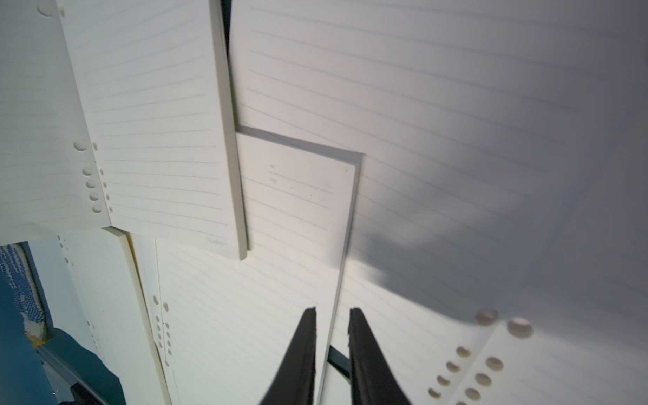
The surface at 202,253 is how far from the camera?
roughly 16.6 cm
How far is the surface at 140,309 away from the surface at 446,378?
roughly 26.5 cm
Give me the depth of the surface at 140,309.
roughly 23.3 cm
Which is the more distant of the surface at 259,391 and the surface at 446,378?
the surface at 259,391
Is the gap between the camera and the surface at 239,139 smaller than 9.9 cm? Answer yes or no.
no
